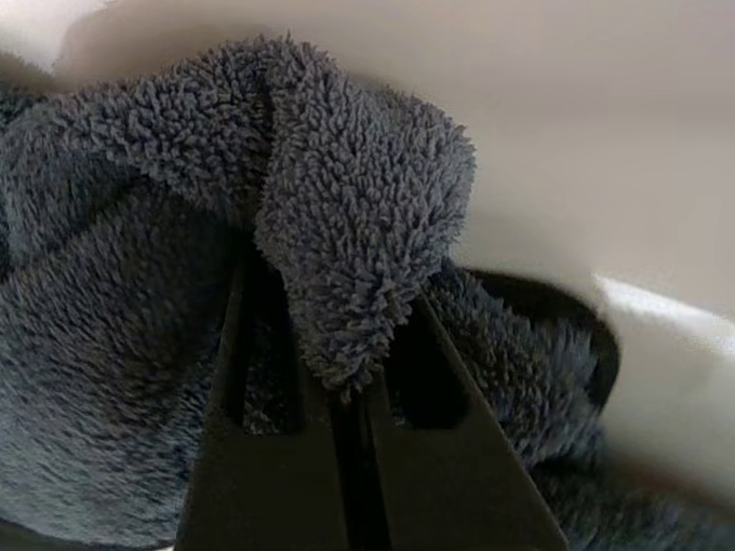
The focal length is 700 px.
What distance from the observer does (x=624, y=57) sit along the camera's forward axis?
0.140 meters

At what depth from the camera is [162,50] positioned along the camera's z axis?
12.8 centimetres

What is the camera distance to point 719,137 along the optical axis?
6.01 inches

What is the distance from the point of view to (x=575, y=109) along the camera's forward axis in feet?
0.477

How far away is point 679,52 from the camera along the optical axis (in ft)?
0.464

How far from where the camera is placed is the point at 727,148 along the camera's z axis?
0.154m

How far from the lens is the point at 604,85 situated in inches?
5.65

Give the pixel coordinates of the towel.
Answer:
(4, 325)

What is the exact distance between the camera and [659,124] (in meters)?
0.150
